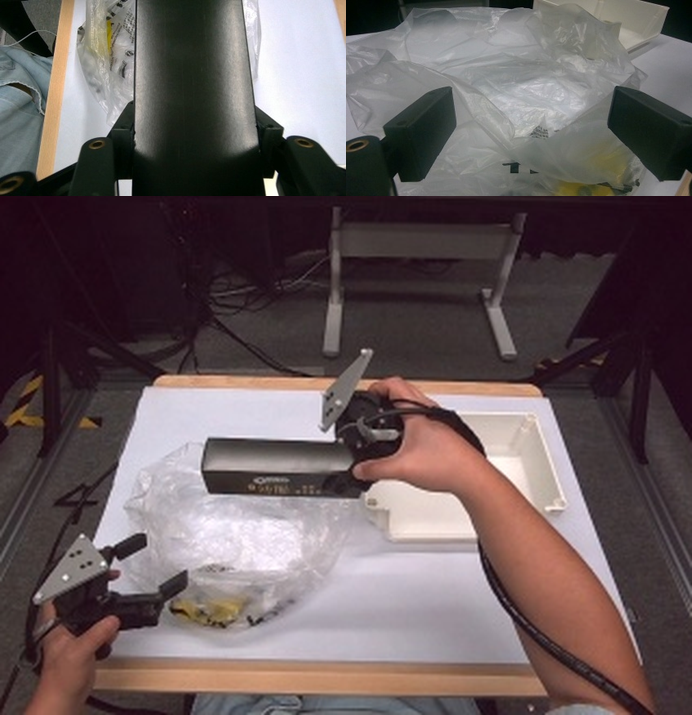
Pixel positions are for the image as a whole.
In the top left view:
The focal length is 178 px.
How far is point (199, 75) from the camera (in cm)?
7.9
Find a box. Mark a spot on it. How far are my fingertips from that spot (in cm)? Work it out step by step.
Where the fingertips would meet: pixel (186, 108), depth ~ 11.2 cm
Box: pixel (192, 93), depth ~ 7.7 cm
Forward = object depth - fingertip depth = 7.7 - 11.2 = -3.5 cm
Right of the fingertips ~ 0.0 cm
Down from the fingertips ~ -0.8 cm
Distance = sqrt(forward**2 + right**2 + down**2) = sqrt((-3.5)**2 + 0.0**2 + (-0.8)**2) = 3.6 cm
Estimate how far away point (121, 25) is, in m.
0.29
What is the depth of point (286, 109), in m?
0.30
